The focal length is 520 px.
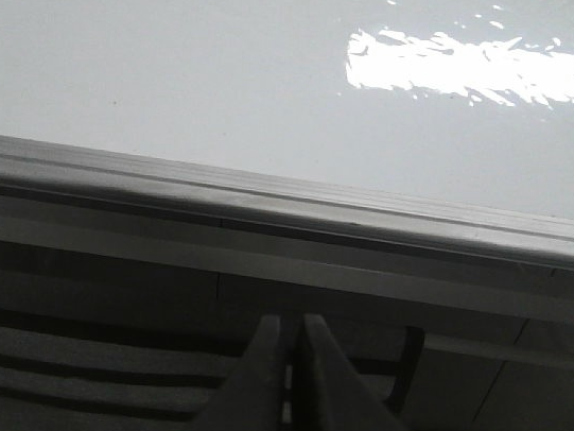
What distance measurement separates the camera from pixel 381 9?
253mm

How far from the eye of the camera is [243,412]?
76 millimetres

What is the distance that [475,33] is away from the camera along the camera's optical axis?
0.823 ft

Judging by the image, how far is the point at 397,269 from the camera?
252 mm

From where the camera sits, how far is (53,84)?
0.811 feet

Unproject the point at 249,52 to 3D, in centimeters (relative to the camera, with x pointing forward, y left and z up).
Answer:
(25.0, 1.8, 7.8)

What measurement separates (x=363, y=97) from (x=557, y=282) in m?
0.126

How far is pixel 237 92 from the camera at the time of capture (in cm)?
24.7

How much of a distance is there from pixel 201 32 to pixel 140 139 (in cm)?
6.0

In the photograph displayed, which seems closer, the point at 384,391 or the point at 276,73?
the point at 276,73

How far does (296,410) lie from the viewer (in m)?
0.106

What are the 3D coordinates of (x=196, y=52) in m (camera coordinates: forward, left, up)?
(0.250, 0.043, 0.078)

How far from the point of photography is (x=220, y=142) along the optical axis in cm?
24.3

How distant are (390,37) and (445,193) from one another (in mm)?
80

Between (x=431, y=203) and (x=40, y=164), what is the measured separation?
17.7 centimetres

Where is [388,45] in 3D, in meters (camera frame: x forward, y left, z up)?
(0.250, -0.049, 0.082)

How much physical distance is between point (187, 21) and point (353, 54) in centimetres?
8.2

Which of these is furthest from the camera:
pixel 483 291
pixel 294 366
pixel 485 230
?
pixel 483 291

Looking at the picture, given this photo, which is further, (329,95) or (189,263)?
(189,263)

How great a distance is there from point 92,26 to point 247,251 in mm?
131

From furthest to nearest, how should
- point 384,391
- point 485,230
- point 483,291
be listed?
point 384,391 > point 483,291 > point 485,230

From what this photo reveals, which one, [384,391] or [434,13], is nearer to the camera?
[434,13]

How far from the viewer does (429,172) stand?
242 mm
